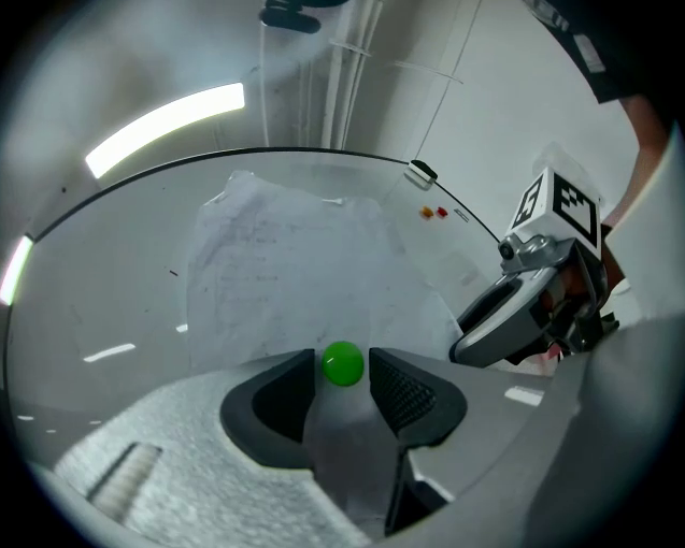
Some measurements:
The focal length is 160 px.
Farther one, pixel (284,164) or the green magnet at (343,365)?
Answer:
Pixel (284,164)
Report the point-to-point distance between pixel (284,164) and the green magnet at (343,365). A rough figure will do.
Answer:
13 in
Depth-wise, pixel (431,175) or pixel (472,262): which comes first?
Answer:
Pixel (472,262)
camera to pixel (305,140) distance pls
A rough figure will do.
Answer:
66 in
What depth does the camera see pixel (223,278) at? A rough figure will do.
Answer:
4 in
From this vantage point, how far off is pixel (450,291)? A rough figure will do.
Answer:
8 in
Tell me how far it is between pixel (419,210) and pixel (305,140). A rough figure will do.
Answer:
85 in
